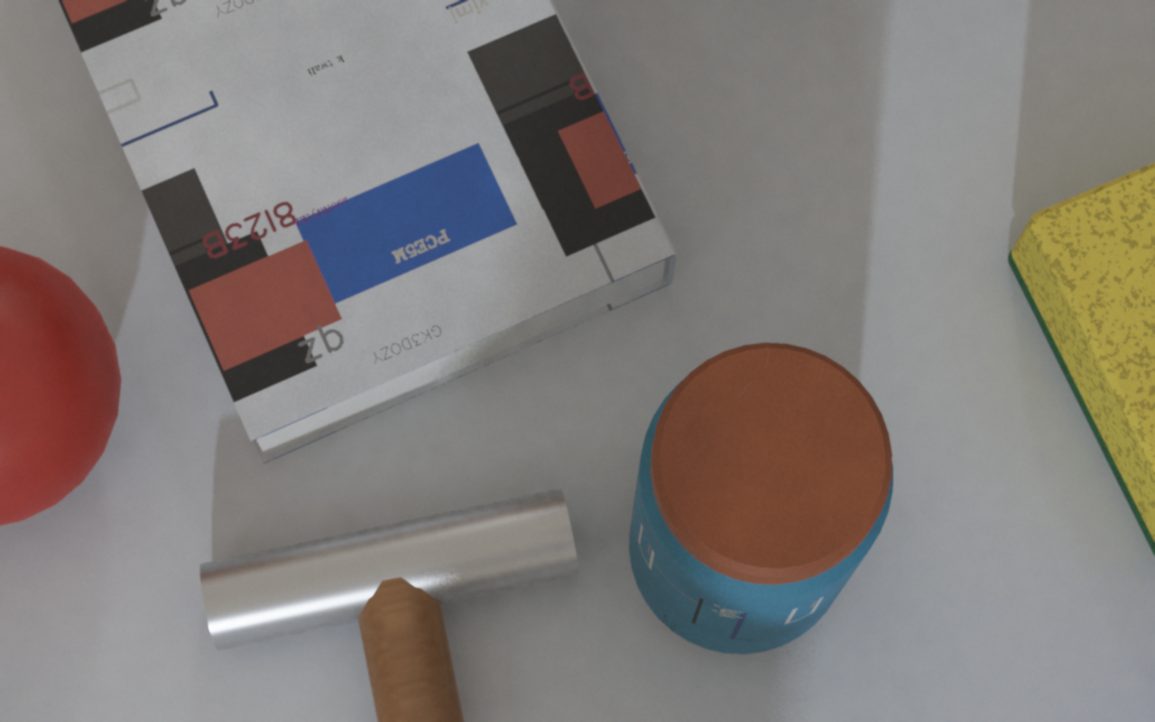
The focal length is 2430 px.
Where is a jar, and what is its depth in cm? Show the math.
Position in the image: (758, 496)
Edges: (649, 426), (857, 565)
Span in the image = √((857 − 649)² + (565 − 426)²) = 250 px
Actual span ≈ 6.5 cm
Depth = focal length × actual span / span in the image = 2430 × 6.5 / 250 = 63.2 cm
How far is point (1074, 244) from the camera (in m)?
0.726
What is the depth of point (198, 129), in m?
0.743
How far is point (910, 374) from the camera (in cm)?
75.8
